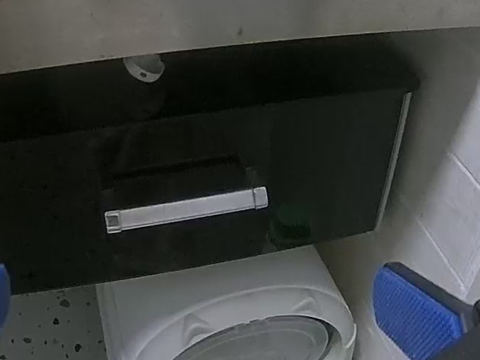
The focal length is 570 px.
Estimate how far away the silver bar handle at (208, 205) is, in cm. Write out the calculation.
Actual size ≈ 14.1 cm
Edge pixels: (105, 223), (267, 195)
Size in the image = √((267 - 105)² + (223 - 195)²) = 164 px
Depth = focal length · actual size / size in the image = 570 · 14.1 / 164 = 49.0 cm
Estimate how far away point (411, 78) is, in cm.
50.5
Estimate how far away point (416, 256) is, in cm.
56.1
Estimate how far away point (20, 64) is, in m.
0.324
